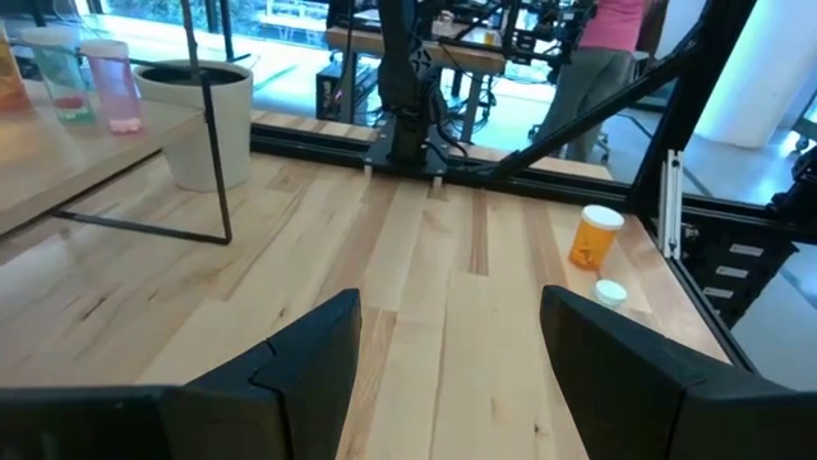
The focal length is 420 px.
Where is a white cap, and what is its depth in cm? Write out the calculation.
Position in the image: (600, 216)
Edge pixels: (582, 212), (623, 222)
Size in the image = sqrt((623 - 582)^2 + (222 - 212)^2) = 42 px
Physical size: about 4.5 cm
Distance from the camera = focal length * physical size / size in the image = 420 * 4.5 / 42 = 45.0 cm
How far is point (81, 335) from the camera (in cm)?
32.8
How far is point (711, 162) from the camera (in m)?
3.458
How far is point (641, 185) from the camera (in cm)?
60.9
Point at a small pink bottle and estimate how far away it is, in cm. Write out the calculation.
Position in the image: (106, 51)
Edge pixels: (102, 40), (122, 133)
Size in the image = sqrt((122 - 102)^2 + (133 - 40)^2) = 95 px
Physical size: about 6.4 cm
Distance from the camera = focal length * physical size / size in the image = 420 * 6.4 / 95 = 28.3 cm
